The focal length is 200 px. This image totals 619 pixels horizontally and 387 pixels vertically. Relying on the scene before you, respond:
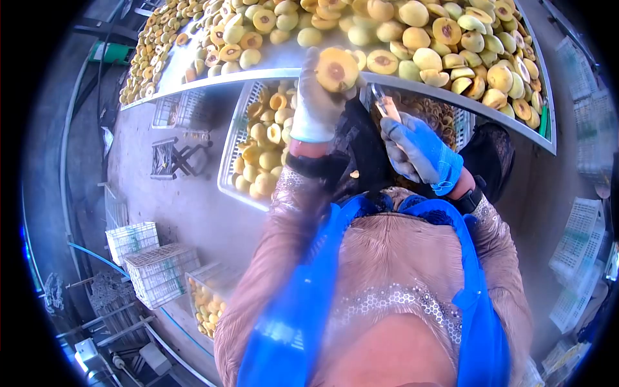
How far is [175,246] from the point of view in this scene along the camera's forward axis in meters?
1.178

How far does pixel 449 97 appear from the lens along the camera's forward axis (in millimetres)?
321

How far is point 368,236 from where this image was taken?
0.823 feet

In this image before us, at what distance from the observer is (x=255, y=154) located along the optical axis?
24.28 inches

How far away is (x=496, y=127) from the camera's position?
0.317 meters

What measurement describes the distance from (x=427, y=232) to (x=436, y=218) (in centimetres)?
4.1

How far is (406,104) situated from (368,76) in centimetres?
33.0

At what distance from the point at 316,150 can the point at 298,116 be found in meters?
0.061

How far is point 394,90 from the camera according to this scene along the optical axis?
0.619 metres

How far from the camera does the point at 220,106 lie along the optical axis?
93.1 centimetres

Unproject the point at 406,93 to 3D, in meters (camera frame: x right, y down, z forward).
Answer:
(0.290, -0.379, 0.607)

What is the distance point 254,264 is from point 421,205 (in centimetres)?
25.6

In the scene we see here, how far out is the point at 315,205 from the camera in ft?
1.146

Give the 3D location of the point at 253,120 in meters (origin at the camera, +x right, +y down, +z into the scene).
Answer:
(-0.273, -0.287, 0.666)

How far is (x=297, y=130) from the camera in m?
0.285

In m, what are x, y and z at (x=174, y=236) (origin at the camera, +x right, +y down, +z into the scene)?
(-1.285, 0.332, 1.285)
